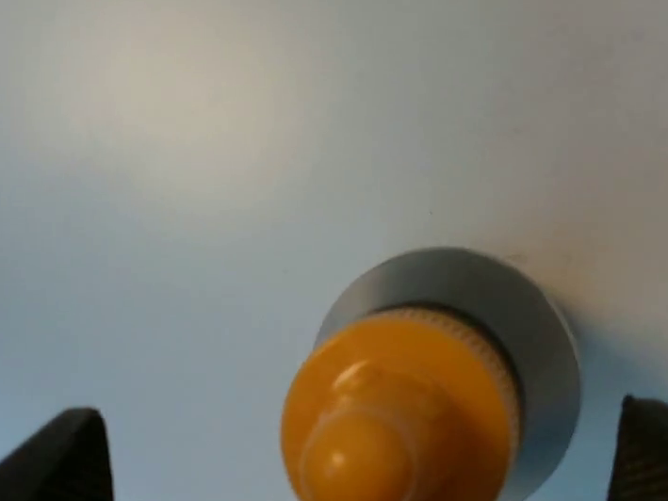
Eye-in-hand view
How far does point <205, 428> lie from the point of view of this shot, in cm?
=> I'd estimate 29 centimetres.
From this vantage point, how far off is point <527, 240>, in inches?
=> About 11 inches from the camera.
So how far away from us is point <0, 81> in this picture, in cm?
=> Point <0, 81> sits about 32 centimetres away.
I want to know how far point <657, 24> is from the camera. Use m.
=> Approximately 0.27 metres.
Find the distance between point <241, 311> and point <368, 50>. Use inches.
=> It comes to 4 inches.
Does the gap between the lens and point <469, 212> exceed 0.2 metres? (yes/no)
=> yes
